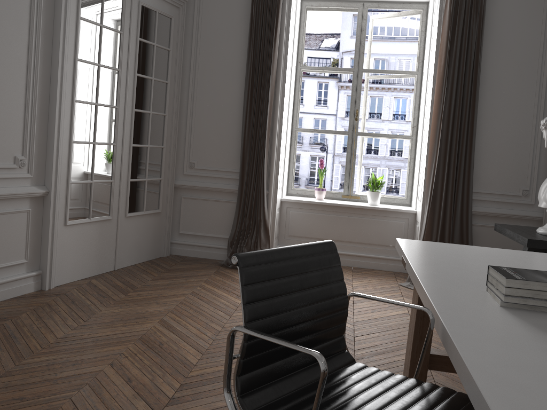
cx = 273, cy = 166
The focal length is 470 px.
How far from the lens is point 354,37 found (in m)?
8.31

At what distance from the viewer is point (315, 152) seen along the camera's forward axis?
8423 mm

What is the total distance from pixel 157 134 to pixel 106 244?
121 centimetres

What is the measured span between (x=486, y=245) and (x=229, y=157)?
275 centimetres

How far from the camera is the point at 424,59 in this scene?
533 cm

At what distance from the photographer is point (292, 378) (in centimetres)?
147

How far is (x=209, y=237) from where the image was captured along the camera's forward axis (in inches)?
202

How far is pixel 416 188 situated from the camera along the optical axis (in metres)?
5.15

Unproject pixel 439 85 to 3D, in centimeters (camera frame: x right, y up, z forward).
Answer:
(162, 80, 460)

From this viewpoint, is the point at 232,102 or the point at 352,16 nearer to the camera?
the point at 232,102

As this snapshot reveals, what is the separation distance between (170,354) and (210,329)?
45 cm

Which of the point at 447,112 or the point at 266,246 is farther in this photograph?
the point at 266,246

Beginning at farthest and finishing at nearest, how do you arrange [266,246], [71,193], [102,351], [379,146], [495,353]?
1. [379,146]
2. [266,246]
3. [71,193]
4. [102,351]
5. [495,353]

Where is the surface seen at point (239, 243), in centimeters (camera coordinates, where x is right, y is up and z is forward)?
(-35, -80, 490)

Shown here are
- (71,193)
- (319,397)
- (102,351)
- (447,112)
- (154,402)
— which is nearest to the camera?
(319,397)

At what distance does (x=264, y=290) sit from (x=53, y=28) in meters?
3.13

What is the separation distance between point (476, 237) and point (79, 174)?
12.3ft

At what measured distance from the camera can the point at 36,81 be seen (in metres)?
3.53

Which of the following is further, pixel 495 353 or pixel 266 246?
pixel 266 246

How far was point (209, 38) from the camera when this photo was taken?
200 inches

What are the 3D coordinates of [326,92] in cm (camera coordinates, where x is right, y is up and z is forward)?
(93, 132, 838)

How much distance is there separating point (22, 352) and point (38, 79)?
1.95 meters

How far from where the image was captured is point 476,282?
196 centimetres
